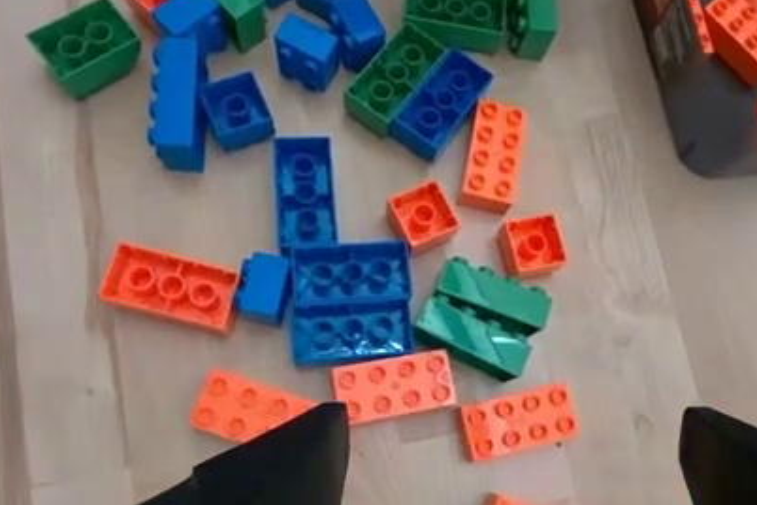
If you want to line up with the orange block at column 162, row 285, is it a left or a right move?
left
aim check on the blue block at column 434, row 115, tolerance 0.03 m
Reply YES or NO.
NO
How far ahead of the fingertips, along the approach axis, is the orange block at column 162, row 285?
approx. 20.0 cm
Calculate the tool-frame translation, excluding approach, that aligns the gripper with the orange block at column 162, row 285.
left 16.5 cm / down 3.7 cm
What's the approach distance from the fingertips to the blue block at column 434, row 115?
approx. 28.4 cm
